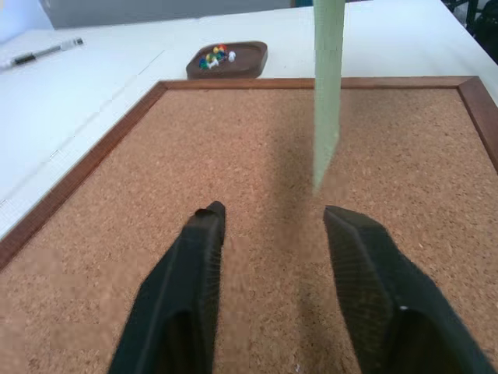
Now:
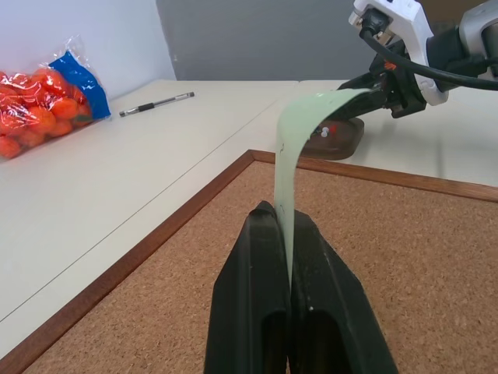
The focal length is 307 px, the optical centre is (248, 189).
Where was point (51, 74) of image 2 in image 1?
out of view
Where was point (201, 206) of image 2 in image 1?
[120, 137]
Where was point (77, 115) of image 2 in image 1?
out of view
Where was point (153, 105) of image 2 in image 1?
[34, 56]
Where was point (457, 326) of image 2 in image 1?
[364, 175]
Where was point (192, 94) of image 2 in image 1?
[80, 41]
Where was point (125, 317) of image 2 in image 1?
[66, 244]
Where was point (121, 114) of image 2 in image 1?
out of view
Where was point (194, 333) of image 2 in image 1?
[144, 237]
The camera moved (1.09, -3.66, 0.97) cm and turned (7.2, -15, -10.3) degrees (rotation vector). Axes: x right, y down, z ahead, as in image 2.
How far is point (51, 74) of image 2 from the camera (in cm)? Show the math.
In image 1: out of view, so can't triangulate
Depth by eye ~ 49.9 cm
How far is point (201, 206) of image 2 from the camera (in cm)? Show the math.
In image 1: (120, 137)
Lens distortion: small
Without the rotation = (120, 137) rotated by (-7.2, 15, 10.3) degrees = (215, 165)
Shift in y = 165 - 206 = -41 px
Pixels from centre = 165 - 189 = -24 px
Depth = (focal length * move down - pixels from centre * move ahead) / shift = (307 * (-3.66) - (-24) * 0.97) / (-41) = (-1123.62 - (-23.28)) / (-41) = -1100.34 / (-41) = 26.8 cm
